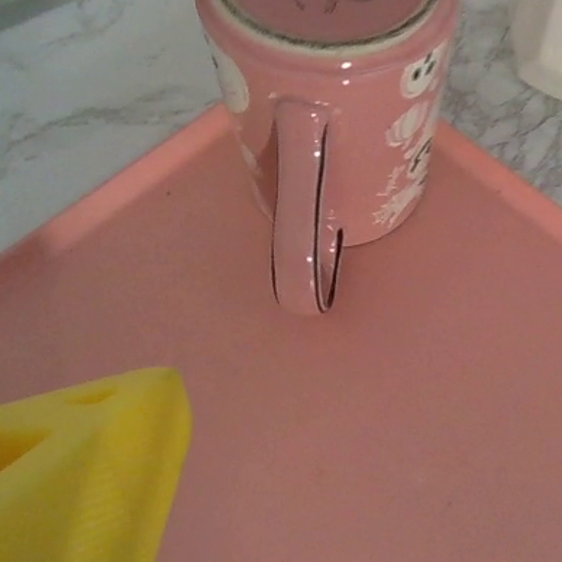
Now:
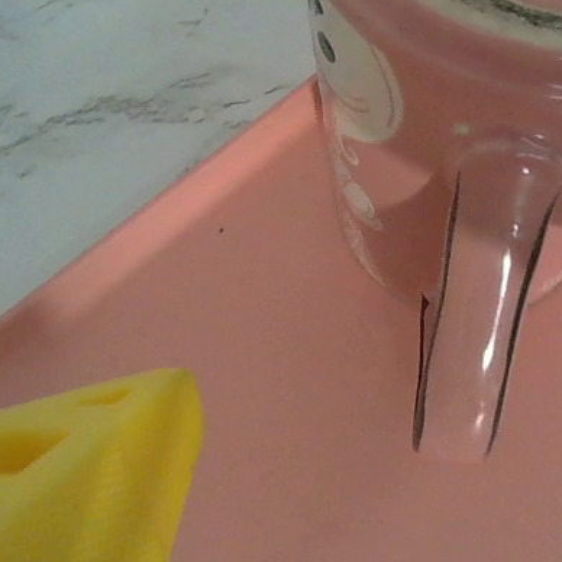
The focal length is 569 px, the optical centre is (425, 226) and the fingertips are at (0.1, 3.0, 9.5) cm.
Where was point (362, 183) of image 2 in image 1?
[246, 143]
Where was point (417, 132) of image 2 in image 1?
[256, 103]
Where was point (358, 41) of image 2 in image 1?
[225, 57]
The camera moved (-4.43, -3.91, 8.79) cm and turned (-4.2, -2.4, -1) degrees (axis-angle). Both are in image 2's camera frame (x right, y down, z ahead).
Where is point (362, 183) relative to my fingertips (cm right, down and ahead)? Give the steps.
In image 1: (246, 143)
Lens distortion: small
With the camera's turn undone = (246, 143) rotated by (4.2, 2.4, 1) degrees = (271, 98)
Shift in x = 271 - 362 = -91 px
Pixels from centre = 271 - 425 = -154 px
Depth = (focal length * move right - pixels from centre * move ahead) / shift = (569 * (-4.43) - (-154) * 8.79) / (-91) = (-2520.67 - (-1353.66)) / (-91) = -1167.01 / (-91) = 12.8 cm
Right of the camera = (x - centre x) * depth / focal length = (362 - 425) * 12.8 / 569 = -1.4 cm
Down from the camera = (y - centre y) * depth / focal length = (183 - 226) * 12.8 / 569 = -1.0 cm
From the fingertips = (right, down, depth) - fingertips = (-1.4, -1.0, 12.8) - (0.1, 3.0, 9.5) = (-1.5, -4.0, 3.3) cm
If I closed now, would that point be between the fingertips? no
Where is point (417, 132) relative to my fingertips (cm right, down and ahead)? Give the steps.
In image 1: (256, 103)
Lens distortion: small
With the camera's turn undone = (256, 103) rotated by (4.2, 2.4, 1) degrees = (281, 57)
Shift in x = 281 - 417 = -136 px
Pixels from centre = 281 - 425 = -144 px
Depth = (focal length * move right - pixels from centre * move ahead) / shift = (569 * (-4.43) - (-144) * 8.79) / (-136) = (-2520.67 - (-1265.76)) / (-136) = -1254.91 / (-136) = 9.2 cm
Right of the camera = (x - centre x) * depth / focal length = (417 - 425) * 9.2 / 569 = -0.1 cm
Down from the camera = (y - centre y) * depth / focal length = (132 - 226) * 9.2 / 569 = -1.5 cm
From the fingertips = (right, down, depth) - fingertips = (-0.1, -1.5, 9.2) - (0.1, 3.0, 9.5) = (-0.2, -4.5, -0.3) cm
If I closed now, would that point be between the fingertips? no
